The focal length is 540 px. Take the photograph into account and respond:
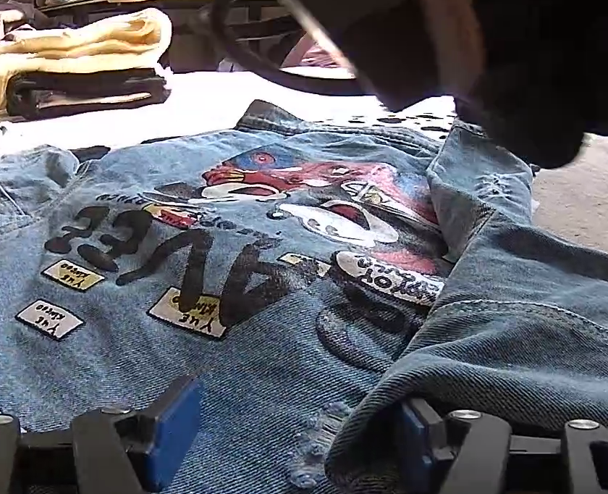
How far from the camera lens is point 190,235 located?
23.1 cm

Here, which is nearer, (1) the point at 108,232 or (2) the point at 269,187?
(1) the point at 108,232

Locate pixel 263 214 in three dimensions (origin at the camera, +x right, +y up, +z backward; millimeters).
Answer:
(-20, 16, -266)

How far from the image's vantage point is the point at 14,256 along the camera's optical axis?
0.230 metres

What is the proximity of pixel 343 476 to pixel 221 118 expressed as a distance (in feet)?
1.658

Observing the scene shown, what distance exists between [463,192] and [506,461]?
22.9 cm

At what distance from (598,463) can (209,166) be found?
336mm

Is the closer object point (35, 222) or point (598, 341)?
point (598, 341)

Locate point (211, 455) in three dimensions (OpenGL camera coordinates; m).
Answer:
(-0.025, -0.057, -0.140)

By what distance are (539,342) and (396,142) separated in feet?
0.985

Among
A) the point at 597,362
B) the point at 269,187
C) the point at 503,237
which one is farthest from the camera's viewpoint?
the point at 269,187

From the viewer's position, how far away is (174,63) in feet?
7.277

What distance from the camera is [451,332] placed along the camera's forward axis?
16.0 cm

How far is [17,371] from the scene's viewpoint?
164mm

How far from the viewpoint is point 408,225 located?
282 millimetres

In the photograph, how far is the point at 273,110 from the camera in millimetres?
499

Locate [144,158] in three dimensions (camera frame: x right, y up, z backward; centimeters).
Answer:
(-11.0, 6.2, -36.1)

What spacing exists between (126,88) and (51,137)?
176mm

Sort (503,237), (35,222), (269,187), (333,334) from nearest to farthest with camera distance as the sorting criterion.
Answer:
1. (333,334)
2. (503,237)
3. (35,222)
4. (269,187)

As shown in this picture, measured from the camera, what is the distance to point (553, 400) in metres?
0.123

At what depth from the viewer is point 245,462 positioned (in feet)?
0.454

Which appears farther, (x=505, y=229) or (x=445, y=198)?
(x=445, y=198)
